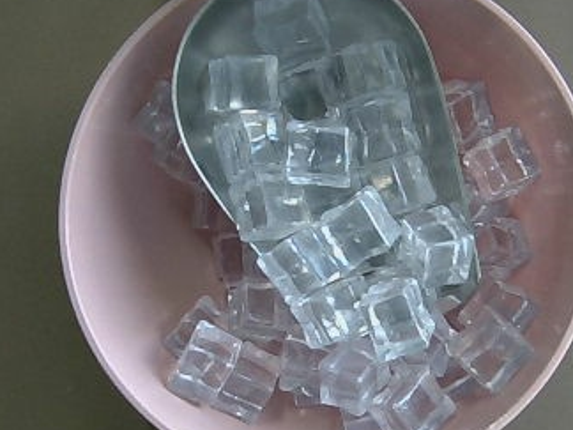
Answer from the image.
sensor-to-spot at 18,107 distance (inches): 16.8
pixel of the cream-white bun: No cream-white bun in view.
